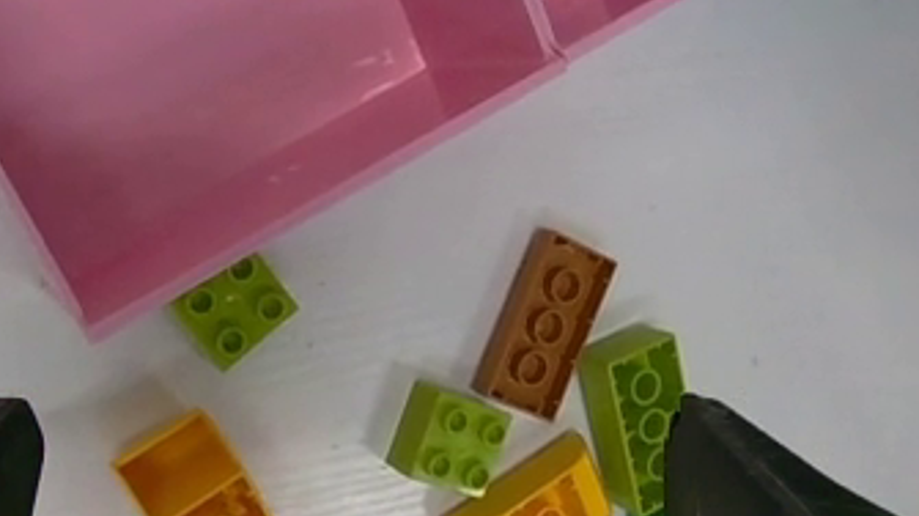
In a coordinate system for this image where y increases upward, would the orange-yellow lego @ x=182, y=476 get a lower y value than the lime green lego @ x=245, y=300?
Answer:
yes
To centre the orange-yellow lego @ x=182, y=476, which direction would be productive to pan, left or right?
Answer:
left
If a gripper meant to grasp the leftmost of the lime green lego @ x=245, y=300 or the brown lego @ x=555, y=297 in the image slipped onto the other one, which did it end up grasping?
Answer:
the brown lego
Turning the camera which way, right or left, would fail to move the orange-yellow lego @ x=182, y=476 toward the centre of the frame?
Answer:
right
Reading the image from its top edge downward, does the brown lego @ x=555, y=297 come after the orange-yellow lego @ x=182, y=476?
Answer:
no
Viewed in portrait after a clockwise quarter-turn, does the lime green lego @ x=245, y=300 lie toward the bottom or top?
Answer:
top
